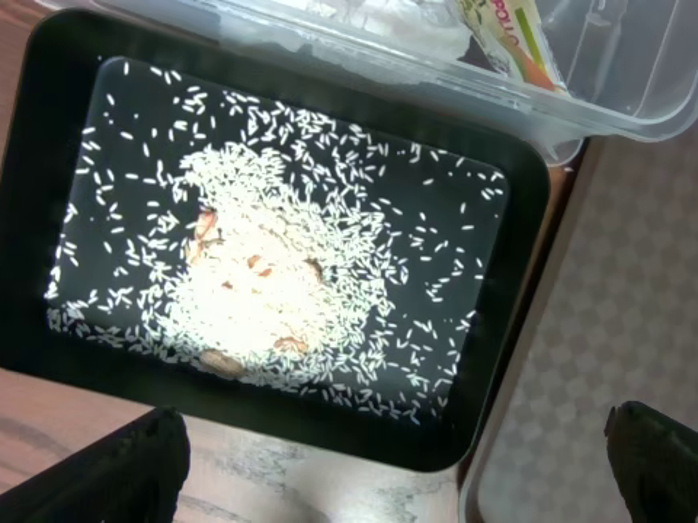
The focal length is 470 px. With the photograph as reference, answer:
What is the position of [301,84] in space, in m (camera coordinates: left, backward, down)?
(0.025, -0.263, -0.097)

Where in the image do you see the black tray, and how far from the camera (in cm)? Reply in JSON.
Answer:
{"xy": [467, 390], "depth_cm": 27.9}

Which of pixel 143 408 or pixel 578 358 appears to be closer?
pixel 578 358

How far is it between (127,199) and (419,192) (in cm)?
17.2

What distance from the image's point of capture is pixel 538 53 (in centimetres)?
25.2

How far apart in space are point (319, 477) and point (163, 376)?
0.379 feet

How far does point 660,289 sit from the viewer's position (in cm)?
27.8

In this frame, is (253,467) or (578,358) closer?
(578,358)

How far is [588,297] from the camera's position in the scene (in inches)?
11.04

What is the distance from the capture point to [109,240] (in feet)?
0.960

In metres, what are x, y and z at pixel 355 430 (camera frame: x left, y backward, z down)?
(-0.005, -0.284, 0.102)

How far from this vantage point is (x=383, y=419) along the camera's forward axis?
293 mm

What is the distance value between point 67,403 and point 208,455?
0.302 ft

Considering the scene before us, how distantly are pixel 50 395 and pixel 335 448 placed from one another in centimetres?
18.2

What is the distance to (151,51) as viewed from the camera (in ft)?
0.887

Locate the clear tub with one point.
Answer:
[653,87]

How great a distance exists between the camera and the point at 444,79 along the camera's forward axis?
0.185m

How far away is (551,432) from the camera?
290 millimetres

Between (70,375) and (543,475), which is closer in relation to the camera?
(70,375)
